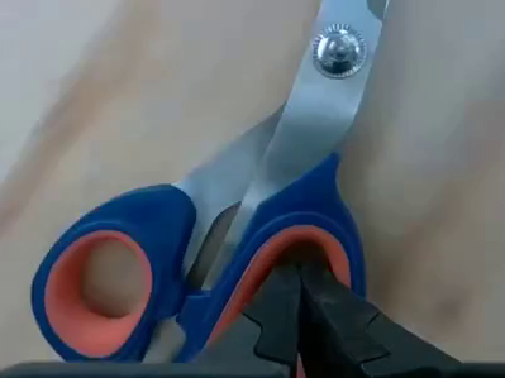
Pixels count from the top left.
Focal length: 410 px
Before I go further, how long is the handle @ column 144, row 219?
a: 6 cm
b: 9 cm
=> a
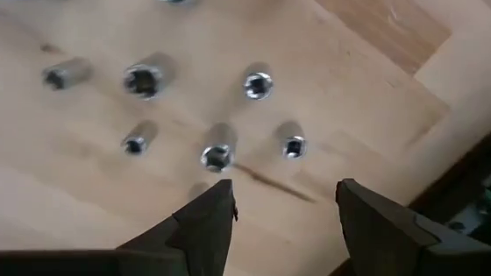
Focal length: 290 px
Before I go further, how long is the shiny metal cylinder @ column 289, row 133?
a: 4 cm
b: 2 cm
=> b
